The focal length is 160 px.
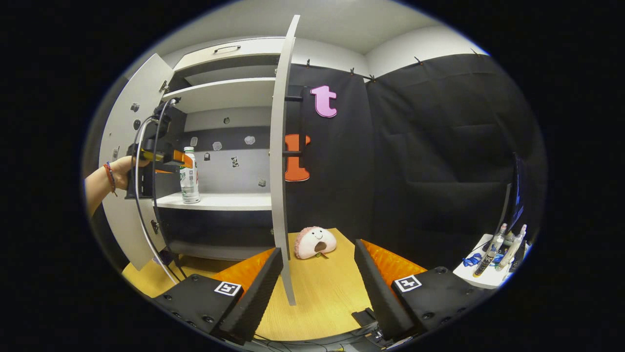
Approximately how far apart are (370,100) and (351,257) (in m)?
1.223

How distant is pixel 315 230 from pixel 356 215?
17.60 inches

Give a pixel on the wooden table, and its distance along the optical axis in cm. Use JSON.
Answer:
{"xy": [322, 298], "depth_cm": 40.5}

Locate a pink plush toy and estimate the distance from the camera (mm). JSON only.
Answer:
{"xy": [316, 242], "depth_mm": 699}

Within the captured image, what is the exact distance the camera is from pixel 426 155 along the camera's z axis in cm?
74.2

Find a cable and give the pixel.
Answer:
(141, 210)

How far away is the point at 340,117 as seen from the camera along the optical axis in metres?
0.954

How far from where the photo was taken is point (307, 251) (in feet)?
2.243

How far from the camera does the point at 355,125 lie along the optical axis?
3.233ft

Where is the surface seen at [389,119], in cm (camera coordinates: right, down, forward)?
(53.9, -47.9, 92.5)

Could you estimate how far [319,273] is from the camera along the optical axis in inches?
22.47

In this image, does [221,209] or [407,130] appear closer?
[221,209]

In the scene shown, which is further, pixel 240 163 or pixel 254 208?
pixel 240 163

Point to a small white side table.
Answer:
[484, 283]

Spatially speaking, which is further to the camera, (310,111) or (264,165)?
(310,111)

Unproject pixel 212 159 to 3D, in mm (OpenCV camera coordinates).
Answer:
(-491, -115, 646)

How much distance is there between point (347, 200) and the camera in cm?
102.7

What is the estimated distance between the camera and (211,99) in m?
0.475

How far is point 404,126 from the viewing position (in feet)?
2.762

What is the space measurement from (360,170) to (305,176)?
38.6cm

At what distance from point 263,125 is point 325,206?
2.174 feet
